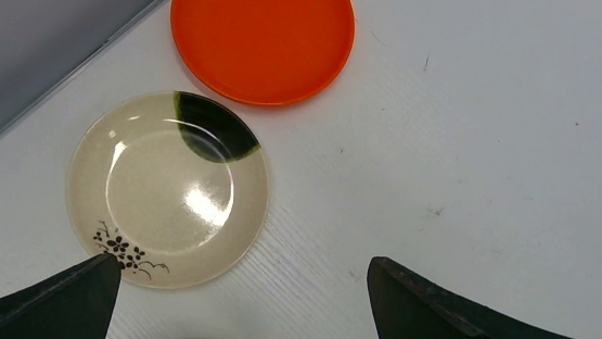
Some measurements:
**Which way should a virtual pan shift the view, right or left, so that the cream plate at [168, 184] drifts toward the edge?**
right

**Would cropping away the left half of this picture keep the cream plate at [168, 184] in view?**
no

